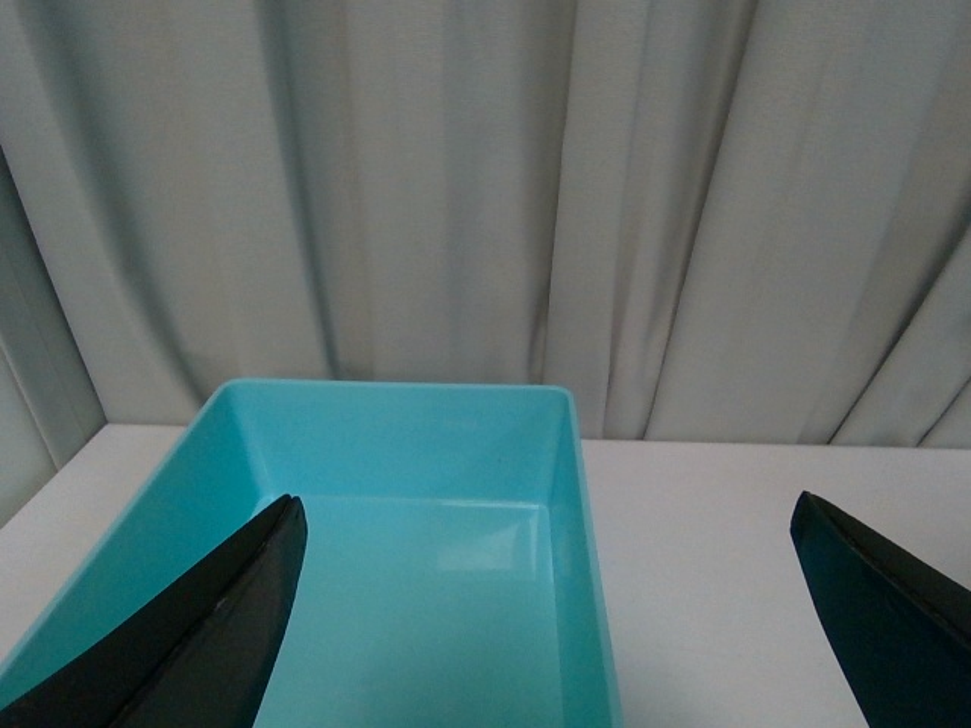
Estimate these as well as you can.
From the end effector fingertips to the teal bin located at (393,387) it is three hundred fifteen millimetres.
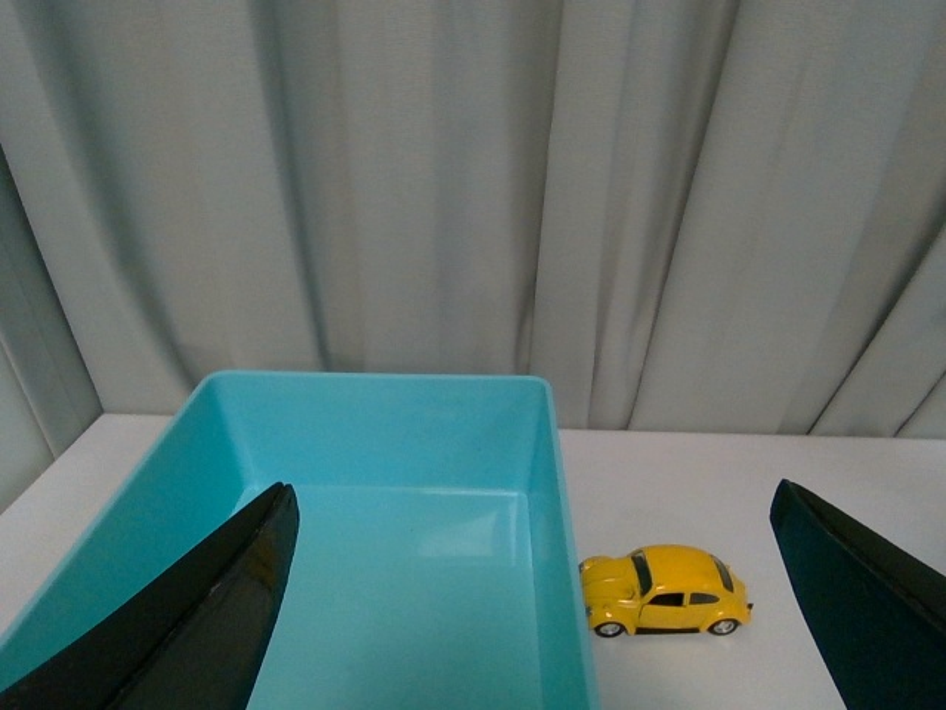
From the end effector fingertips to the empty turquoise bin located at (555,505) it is two hundred thirty millimetres.
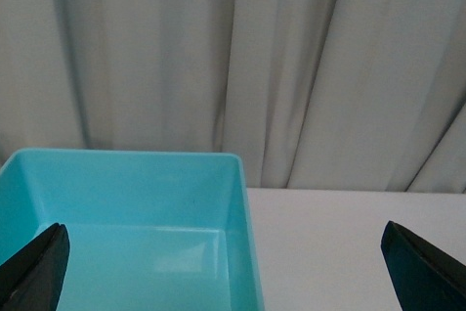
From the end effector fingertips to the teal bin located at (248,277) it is two hundred four millimetres.
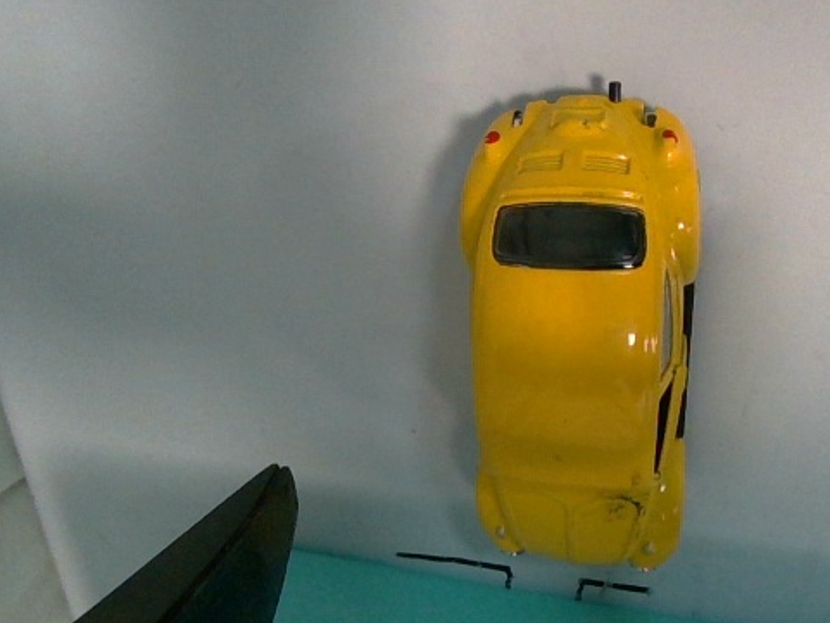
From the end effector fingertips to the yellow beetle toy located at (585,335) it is twenty-two millimetres.
